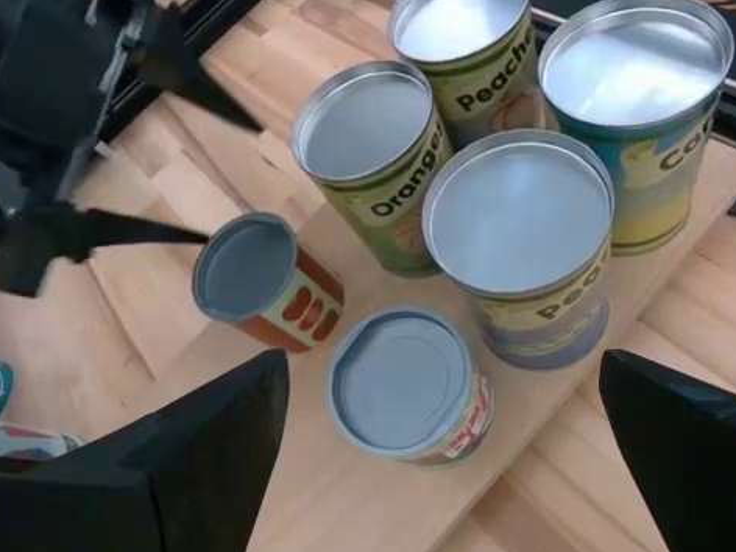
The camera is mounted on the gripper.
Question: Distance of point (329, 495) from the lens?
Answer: 26.0 cm

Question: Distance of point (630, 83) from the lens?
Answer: 18.4 cm

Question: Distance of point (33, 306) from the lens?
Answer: 50.0 cm

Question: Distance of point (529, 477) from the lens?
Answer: 26.4 cm

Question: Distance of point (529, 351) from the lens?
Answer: 22.1 cm

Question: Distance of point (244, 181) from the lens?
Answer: 45.9 cm

